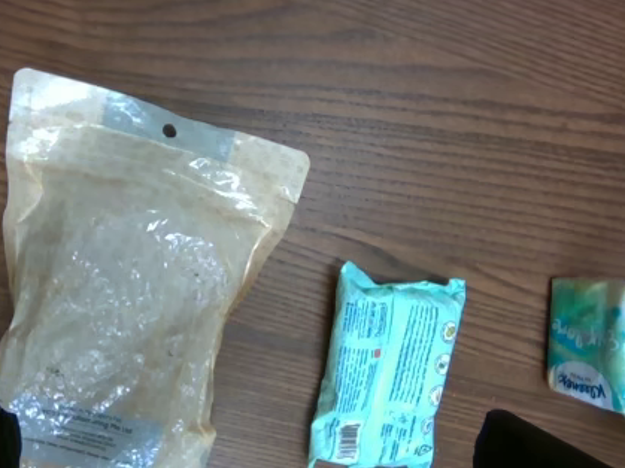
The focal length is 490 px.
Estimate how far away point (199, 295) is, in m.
0.255
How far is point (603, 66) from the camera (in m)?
0.309
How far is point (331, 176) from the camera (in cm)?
29.3
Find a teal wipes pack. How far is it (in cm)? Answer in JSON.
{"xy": [397, 318], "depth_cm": 27.5}
